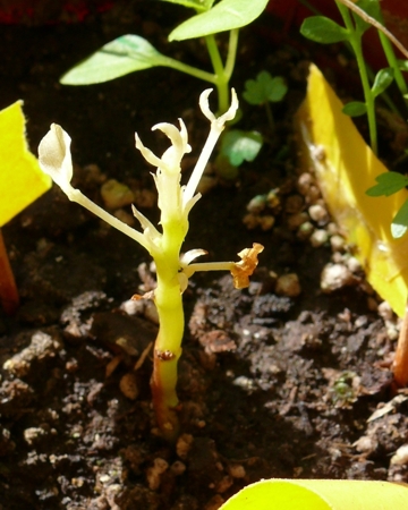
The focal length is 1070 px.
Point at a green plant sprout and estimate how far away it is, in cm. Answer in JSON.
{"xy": [161, 243], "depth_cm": 18.9}
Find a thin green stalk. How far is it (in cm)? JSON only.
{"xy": [218, 73], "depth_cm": 25.8}
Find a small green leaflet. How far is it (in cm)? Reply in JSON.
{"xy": [115, 61], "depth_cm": 25.6}
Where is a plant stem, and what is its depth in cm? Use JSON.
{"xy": [167, 345], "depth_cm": 20.3}
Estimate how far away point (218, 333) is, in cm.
24.4
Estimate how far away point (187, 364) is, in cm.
23.5
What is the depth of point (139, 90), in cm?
28.4
